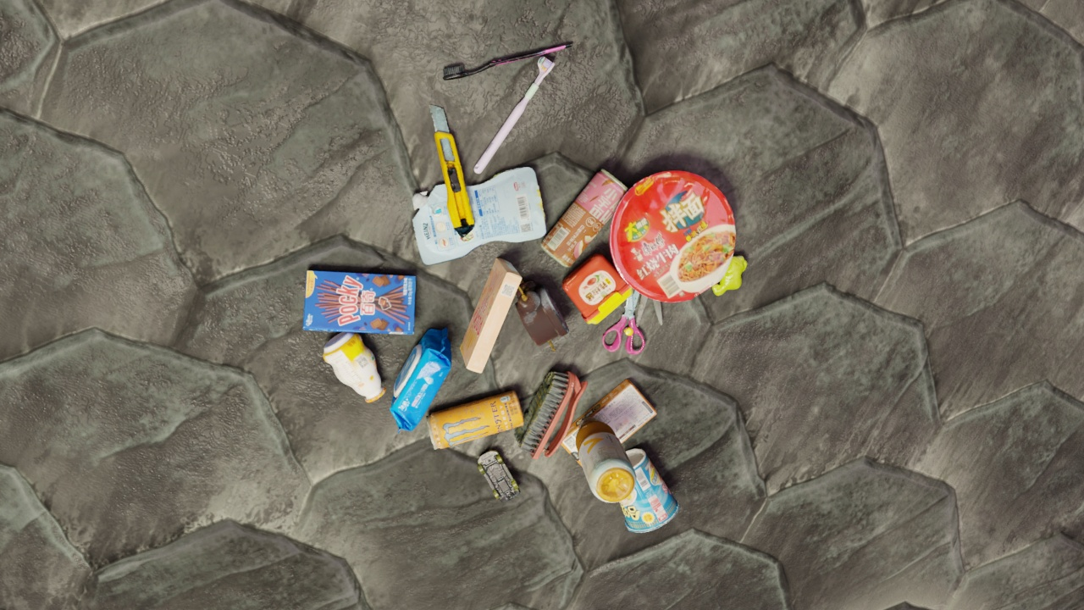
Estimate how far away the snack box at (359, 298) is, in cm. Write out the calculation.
Edges: (304, 300), (414, 305)
True size ≈ 16.1 cm
Size in the image = √((414 − 304)² + (305 − 300)²) = 110 px
Focal length ≈ 780 px
Depth = focal length × true size / size in the image = 780 × 16.1 / 110 = 114.2 cm
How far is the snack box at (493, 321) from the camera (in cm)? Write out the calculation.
Edges: (511, 263), (467, 368)
True size ≈ 17.0 cm
Size in the image = √((511 − 467)² + (368 − 263)²) = 114 px
Depth = focal length × true size / size in the image = 780 × 17.0 / 114 = 116.3 cm
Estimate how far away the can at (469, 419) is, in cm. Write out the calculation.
Edges: (429, 434), (521, 407)
True size ≈ 15.0 cm
Size in the image = √((521 − 429)² + (434 − 407)²) = 96 px
Depth = focal length × true size / size in the image = 780 × 15.0 / 96 = 121.9 cm
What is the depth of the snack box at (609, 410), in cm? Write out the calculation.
Edges: (572, 455), (643, 394)
True size ≈ 15.3 cm
Size in the image = √((643 − 572)² + (455 − 394)²) = 94 px
Depth = focal length × true size / size in the image = 780 × 15.3 / 94 = 127.0 cm
